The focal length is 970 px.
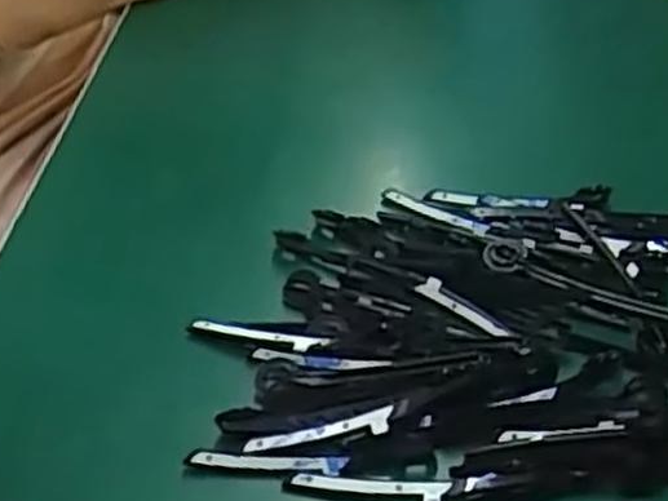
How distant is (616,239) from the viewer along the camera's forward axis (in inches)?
14.03

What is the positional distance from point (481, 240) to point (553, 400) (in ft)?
0.25

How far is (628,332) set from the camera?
0.32 meters

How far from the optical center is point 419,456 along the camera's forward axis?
0.969 feet

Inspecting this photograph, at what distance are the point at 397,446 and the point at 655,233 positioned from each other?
0.458 ft

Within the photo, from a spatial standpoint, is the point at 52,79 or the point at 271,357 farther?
the point at 52,79

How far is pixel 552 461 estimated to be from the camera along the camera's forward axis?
0.28m

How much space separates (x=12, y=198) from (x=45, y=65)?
0.342 feet

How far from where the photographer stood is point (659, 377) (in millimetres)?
309

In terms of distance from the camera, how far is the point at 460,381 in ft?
0.99

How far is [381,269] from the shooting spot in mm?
344

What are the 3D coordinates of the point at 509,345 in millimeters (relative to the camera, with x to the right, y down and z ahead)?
(58, 31, 316)

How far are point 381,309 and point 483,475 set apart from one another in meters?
0.07

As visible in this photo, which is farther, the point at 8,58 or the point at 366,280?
the point at 8,58

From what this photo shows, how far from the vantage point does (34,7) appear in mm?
496

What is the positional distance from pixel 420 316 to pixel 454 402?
36 millimetres

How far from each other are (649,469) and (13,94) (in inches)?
22.99

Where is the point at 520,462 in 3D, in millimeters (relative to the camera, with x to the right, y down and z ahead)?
(54, 62, 279)

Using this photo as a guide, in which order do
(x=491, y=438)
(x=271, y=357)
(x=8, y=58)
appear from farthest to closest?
(x=8, y=58), (x=271, y=357), (x=491, y=438)

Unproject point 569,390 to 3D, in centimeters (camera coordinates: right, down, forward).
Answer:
(7.5, 4.5, 30.5)

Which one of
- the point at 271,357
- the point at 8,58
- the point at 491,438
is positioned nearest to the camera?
the point at 491,438

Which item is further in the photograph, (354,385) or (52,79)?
(52,79)

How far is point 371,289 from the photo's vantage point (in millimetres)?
337
